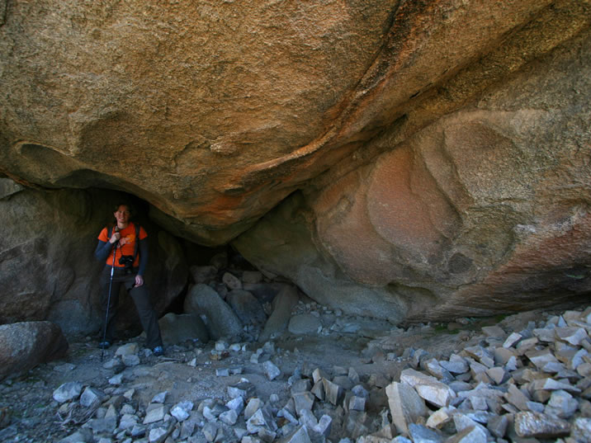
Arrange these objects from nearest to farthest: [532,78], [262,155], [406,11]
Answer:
[406,11] < [532,78] < [262,155]

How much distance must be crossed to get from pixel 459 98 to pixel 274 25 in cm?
106

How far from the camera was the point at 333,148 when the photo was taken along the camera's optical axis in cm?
217

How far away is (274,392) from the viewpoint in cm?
208

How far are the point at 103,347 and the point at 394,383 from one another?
2206mm

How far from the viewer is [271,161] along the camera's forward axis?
84.5 inches

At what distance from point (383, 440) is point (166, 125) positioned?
169 cm

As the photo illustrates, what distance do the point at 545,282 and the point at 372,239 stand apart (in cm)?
102

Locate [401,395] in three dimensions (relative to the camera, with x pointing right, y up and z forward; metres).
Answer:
(0.45, -0.73, 1.56)

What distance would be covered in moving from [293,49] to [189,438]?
176 cm

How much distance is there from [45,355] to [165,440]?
1.18 m

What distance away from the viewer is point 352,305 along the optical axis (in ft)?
10.7

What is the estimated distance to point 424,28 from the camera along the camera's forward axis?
1.41m

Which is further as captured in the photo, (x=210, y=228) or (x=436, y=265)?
(x=210, y=228)

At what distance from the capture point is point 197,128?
1.84 m

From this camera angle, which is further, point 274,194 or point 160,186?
point 274,194

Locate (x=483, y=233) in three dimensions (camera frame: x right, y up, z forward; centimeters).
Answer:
(106, -7, 209)

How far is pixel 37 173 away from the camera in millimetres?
2322

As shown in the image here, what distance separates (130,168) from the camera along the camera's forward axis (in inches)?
84.0

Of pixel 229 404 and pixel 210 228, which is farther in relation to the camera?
pixel 210 228

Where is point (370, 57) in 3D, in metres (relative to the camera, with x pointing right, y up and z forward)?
(0.31, 0.68, 1.52)

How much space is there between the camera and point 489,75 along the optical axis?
5.77 ft

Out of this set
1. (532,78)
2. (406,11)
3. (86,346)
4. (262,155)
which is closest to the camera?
(406,11)
